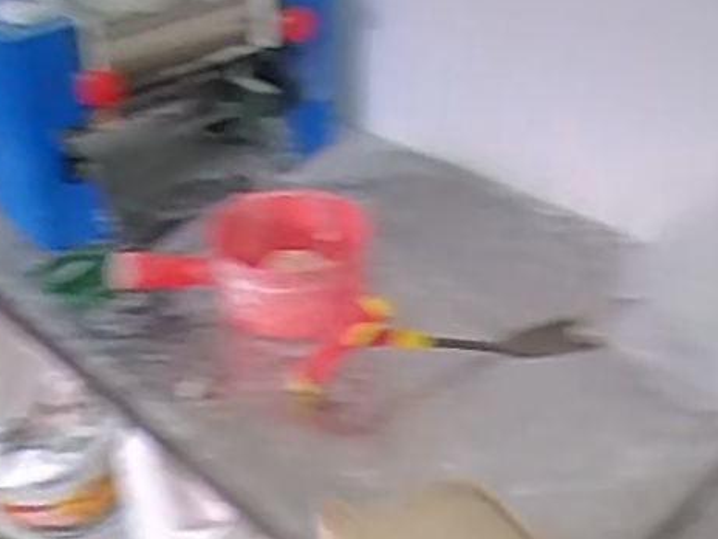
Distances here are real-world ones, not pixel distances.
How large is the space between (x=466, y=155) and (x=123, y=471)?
629 mm

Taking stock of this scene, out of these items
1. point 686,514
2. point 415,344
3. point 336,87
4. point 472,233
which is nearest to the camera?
point 686,514

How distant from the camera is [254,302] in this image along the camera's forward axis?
108.6 centimetres

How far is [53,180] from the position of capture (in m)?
1.194

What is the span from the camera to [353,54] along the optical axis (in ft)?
4.437

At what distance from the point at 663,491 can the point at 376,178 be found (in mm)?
593

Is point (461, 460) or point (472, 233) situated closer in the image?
point (461, 460)

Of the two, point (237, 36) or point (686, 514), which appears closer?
point (686, 514)

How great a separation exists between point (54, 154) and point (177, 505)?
1.450ft

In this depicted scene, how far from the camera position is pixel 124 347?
109.3 centimetres

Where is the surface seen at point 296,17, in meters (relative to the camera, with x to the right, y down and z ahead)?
(-0.079, -0.318, 1.301)

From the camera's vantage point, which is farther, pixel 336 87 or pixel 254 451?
pixel 336 87

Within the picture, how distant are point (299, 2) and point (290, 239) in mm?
321

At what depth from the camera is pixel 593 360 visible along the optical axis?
1078 mm

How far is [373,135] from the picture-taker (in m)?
1.439

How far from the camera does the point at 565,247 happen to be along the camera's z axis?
119.9cm

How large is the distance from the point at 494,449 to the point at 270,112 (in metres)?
0.630

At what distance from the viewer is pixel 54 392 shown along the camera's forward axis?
4.711ft

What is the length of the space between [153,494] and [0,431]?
0.252m

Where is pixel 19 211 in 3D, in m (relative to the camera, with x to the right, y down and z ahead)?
(-0.415, -0.070, 1.243)

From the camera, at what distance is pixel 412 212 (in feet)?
4.170

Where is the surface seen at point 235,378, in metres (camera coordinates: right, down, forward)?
(-0.124, 0.108, 1.057)

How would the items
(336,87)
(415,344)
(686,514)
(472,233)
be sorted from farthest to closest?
(336,87) > (472,233) > (415,344) > (686,514)
